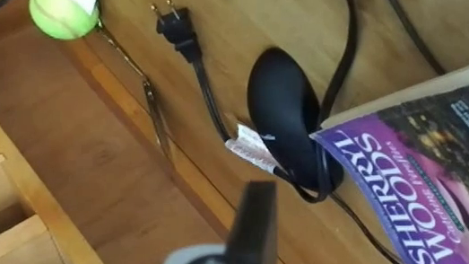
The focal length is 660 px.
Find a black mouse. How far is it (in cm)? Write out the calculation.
Position in the image: (280, 92)
Edges: (257, 58), (322, 182)
Span in the image = sqrt((322 - 257)**2 + (182 - 58)**2) = 140 px
Actual span ~ 9.2 cm
Depth = focal length * actual span / span in the image = 660 * 9.2 / 140 = 43.4 cm
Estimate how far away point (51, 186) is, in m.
0.712
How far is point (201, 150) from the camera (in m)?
0.666
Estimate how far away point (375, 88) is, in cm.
37.5
